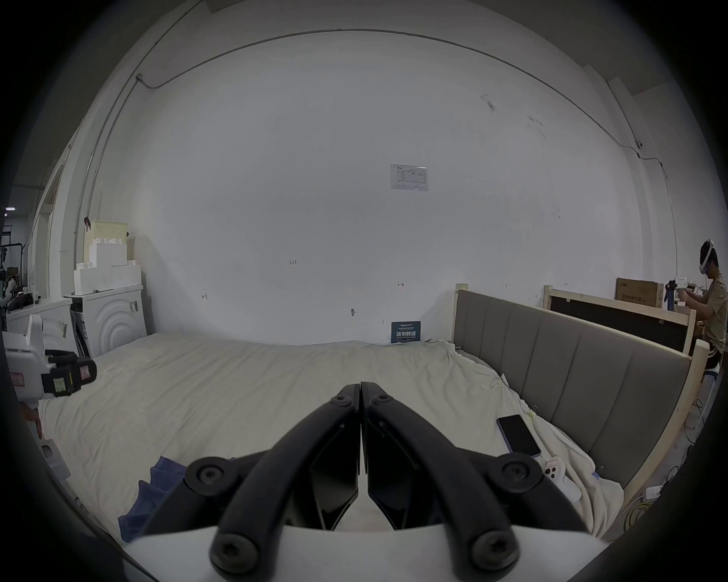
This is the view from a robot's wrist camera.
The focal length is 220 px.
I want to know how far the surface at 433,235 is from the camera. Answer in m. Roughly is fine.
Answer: ~1.19 m.
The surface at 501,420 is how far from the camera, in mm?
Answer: ~452 mm.
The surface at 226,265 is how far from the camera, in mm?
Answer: ~1148 mm.
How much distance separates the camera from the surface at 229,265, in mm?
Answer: ~1150 mm.
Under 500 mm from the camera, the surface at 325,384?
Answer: Nope.
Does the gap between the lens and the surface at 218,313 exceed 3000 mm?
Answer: Nope.
